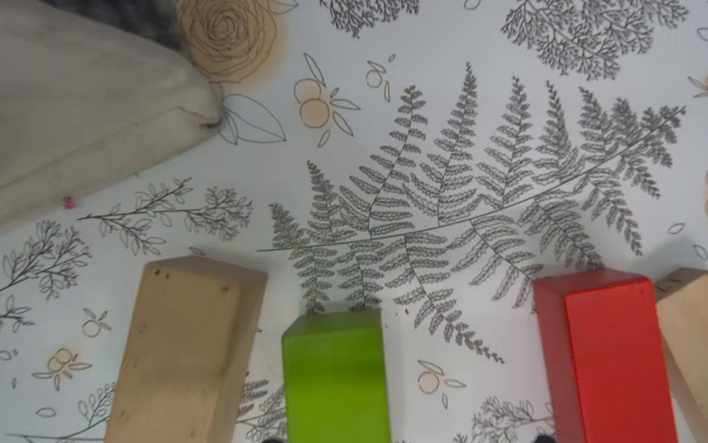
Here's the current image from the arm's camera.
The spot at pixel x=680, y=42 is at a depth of 15.1 centimeters.
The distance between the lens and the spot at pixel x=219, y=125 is 15.8 centimeters.
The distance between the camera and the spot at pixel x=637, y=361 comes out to 12.4 centimeters.
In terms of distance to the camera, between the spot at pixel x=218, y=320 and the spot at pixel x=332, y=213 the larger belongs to the spot at pixel x=332, y=213.
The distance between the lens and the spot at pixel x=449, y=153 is 15.6 centimeters.
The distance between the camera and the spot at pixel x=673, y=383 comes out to 14.4 centimeters.
